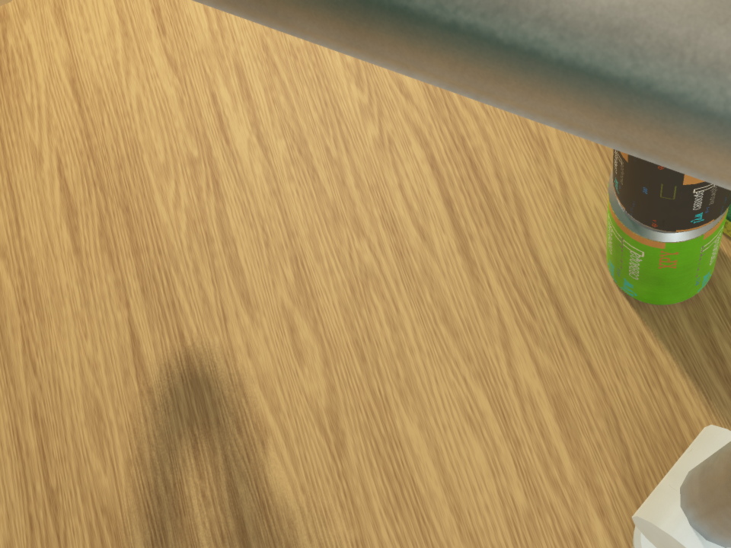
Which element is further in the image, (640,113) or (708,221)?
(708,221)

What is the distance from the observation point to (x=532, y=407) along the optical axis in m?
0.737

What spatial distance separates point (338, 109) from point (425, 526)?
13.48 inches

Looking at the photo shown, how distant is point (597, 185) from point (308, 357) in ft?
0.816

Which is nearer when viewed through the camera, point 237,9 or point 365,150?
point 237,9

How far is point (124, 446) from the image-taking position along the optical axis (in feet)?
2.573

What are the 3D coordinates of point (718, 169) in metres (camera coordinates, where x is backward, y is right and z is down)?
(-0.212, 0.070, -0.021)

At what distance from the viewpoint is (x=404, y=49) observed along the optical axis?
0.812ft

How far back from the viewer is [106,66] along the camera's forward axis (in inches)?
36.71

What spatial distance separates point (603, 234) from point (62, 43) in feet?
1.662

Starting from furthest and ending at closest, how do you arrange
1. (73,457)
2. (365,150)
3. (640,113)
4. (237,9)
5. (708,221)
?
1. (365,150)
2. (73,457)
3. (708,221)
4. (237,9)
5. (640,113)

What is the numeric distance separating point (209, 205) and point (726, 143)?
677 millimetres

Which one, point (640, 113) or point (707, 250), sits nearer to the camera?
point (640, 113)

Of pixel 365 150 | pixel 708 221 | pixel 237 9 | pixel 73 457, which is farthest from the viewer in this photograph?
pixel 365 150

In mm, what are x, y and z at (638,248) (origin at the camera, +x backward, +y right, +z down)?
(-676, 172, -16)

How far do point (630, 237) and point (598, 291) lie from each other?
0.322ft

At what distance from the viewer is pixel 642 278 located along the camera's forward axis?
0.713 m

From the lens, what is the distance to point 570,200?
2.607 ft

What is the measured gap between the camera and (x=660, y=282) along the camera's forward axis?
2.328 feet

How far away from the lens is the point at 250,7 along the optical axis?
0.904 ft

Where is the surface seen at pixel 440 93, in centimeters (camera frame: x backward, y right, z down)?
(-85.5, 6.0, -14.4)

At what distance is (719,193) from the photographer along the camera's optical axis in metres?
0.613
